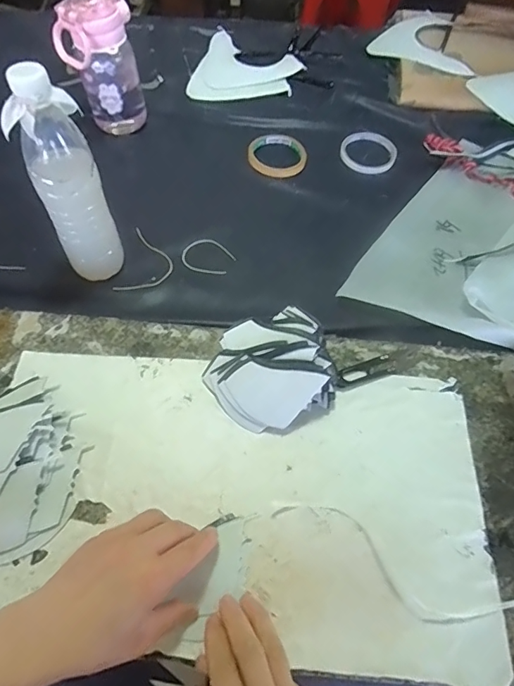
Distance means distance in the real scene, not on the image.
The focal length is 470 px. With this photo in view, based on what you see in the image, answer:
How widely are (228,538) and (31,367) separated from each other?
0.26 m

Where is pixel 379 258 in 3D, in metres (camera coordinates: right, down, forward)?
(0.155, -0.107, 0.589)

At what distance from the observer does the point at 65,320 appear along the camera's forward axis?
0.51 metres

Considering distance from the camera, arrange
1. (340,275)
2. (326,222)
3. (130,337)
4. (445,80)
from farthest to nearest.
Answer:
1. (445,80)
2. (326,222)
3. (340,275)
4. (130,337)

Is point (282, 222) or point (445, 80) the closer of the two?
point (282, 222)

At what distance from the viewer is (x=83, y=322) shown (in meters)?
0.51

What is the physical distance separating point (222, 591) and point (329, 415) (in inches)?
7.21

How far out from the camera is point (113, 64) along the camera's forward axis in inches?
25.29

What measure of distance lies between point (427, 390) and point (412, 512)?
0.415 feet

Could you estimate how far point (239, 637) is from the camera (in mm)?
333

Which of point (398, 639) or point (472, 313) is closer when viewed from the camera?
point (398, 639)

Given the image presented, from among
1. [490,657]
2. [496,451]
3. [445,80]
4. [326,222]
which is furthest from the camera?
[445,80]

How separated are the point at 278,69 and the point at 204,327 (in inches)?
22.34

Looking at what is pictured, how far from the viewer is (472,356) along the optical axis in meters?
0.50

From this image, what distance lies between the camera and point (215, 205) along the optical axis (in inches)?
25.65

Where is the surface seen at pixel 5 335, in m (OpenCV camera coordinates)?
(-0.268, -0.008, 0.495)

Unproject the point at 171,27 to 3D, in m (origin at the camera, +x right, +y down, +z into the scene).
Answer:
(-0.164, -0.605, 0.894)

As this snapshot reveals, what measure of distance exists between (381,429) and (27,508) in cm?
32.2

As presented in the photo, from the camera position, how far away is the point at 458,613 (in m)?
0.37

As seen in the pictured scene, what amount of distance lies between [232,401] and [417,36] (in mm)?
797

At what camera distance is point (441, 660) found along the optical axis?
0.35 meters

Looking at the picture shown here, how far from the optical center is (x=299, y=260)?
586 mm
